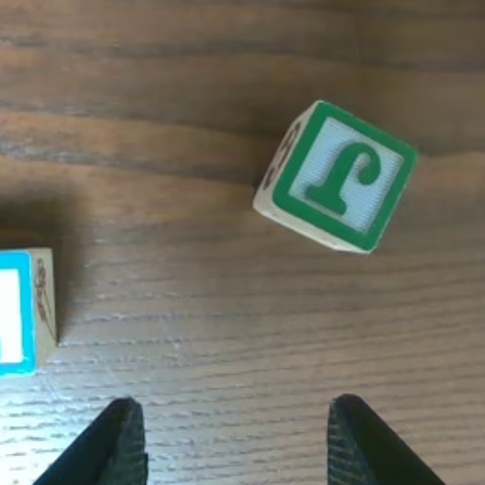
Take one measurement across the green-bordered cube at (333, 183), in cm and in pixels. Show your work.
Actual span ≈ 3.1 cm
Opposite edges: (308, 235), (364, 123)
Span in the image = √((364 − 308)² + (235 − 123)²) = 125 px
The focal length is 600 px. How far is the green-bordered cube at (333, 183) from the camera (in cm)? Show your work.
Depth = focal length × actual span / span in the image = 600 × 3.1 / 125 = 14.9 cm
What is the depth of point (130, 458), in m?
0.090
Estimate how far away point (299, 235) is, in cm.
17.8
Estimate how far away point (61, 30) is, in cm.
17.2
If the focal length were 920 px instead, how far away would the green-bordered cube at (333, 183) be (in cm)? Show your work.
Depth = focal length × actual span / span in the image = 920 × 3.1 / 125 = 22.8 cm
